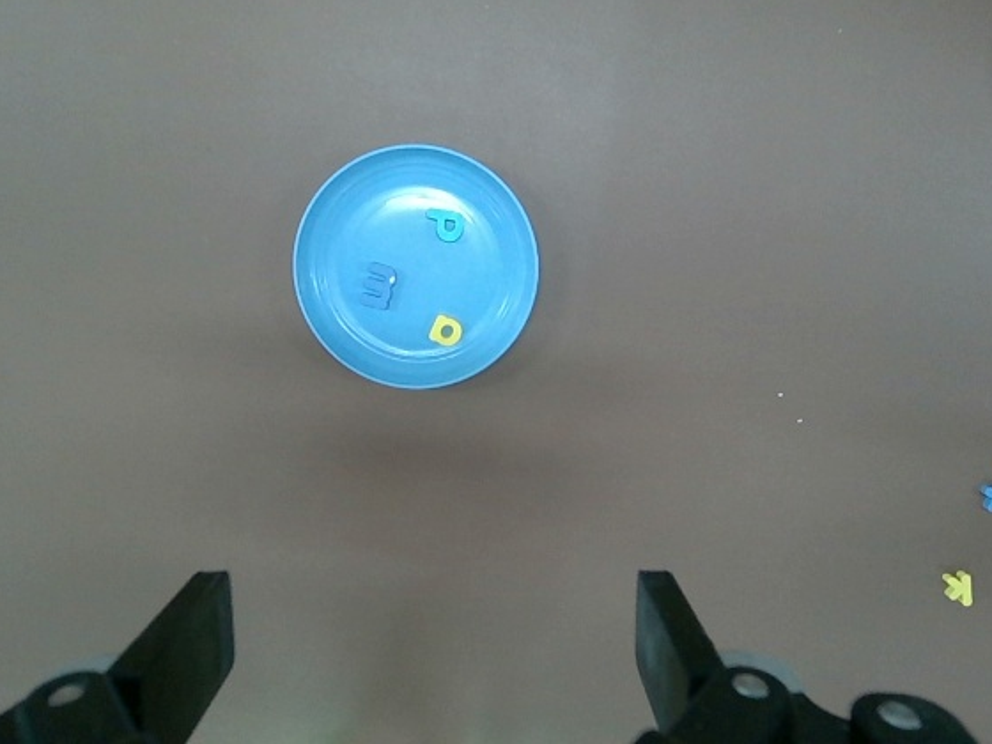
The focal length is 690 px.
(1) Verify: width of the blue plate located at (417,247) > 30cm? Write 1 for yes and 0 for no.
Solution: 0
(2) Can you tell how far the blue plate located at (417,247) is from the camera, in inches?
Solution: About 22.4in
